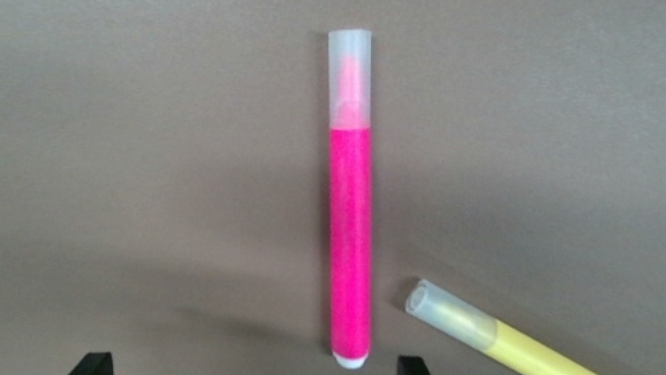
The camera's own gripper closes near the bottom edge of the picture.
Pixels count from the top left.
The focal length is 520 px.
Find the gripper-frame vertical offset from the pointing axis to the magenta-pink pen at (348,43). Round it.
11 cm up
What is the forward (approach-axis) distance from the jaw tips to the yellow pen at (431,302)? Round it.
4 cm
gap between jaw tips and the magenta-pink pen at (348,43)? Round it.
12 cm
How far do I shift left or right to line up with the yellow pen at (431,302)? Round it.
7 cm right
